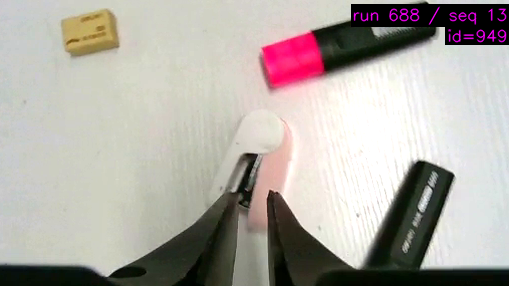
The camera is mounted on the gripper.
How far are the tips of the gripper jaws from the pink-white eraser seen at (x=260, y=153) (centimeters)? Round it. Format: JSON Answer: {"answer_cm": 7}
